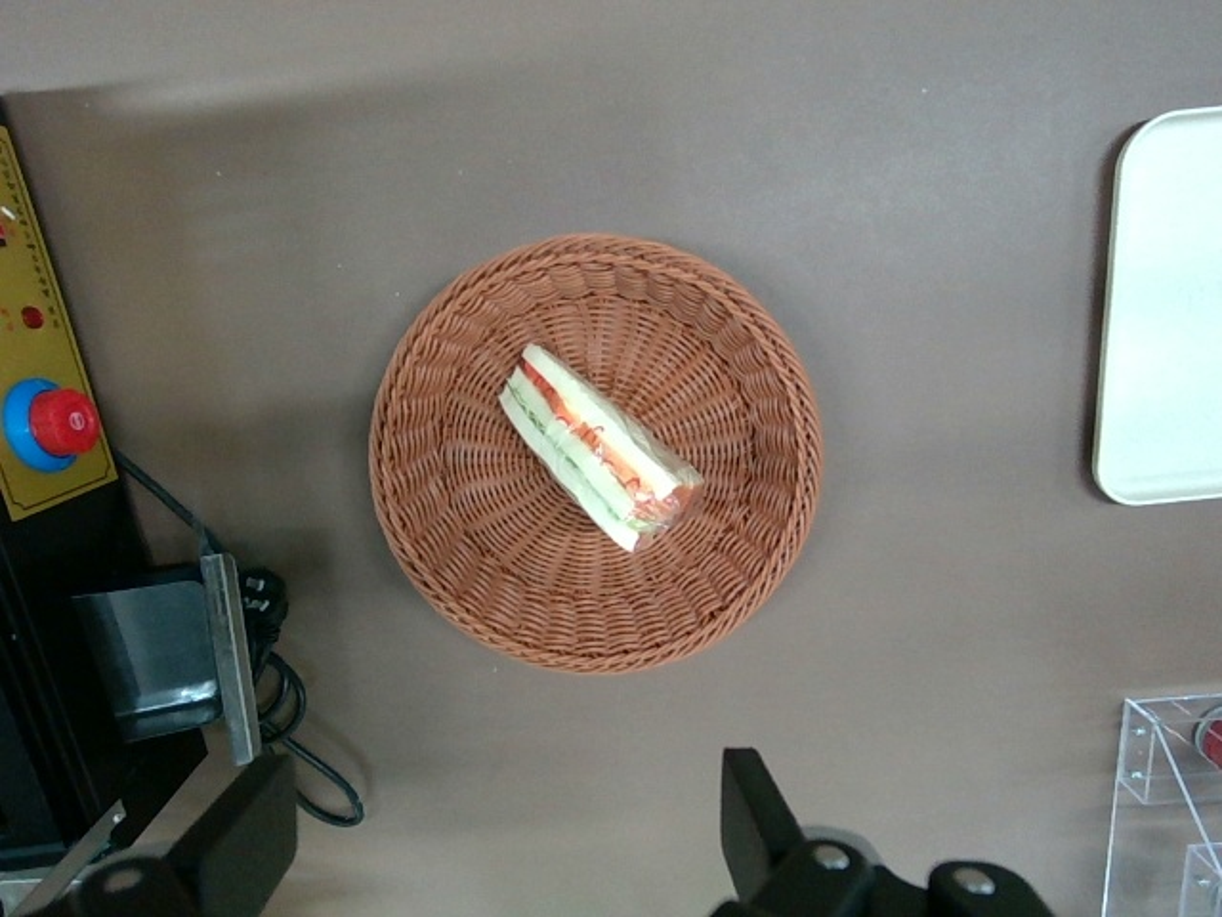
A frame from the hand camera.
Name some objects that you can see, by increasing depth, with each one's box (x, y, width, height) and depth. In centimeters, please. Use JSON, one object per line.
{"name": "wrapped sandwich", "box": [500, 344, 203, 208], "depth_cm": 41.2}
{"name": "black yellow control box", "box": [0, 126, 116, 396], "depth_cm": 44.1}
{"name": "white tray", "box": [1094, 107, 128, 397], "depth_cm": 52.7}
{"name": "brown wicker basket", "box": [370, 235, 451, 437], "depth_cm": 52.9}
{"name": "clear acrylic box", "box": [1104, 693, 118, 224], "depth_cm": 62.3}

